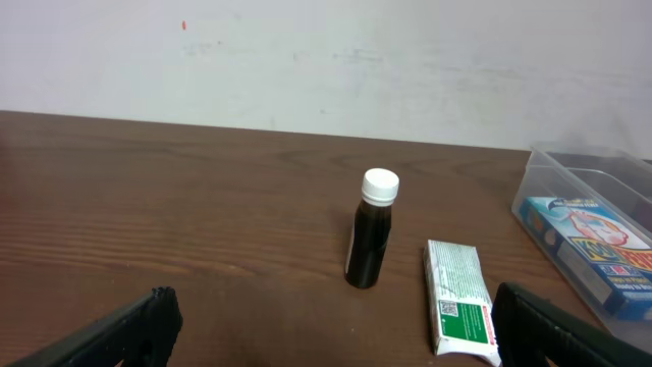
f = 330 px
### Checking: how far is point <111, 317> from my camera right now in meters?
0.071 m

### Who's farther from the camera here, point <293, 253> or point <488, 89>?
Point <488, 89>

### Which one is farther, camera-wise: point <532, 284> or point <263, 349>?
Point <532, 284>

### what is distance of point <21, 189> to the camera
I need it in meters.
0.396 m

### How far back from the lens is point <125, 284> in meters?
0.293 m

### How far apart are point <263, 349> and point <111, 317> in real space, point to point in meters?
0.207 m

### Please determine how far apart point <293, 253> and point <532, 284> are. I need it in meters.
0.249 m

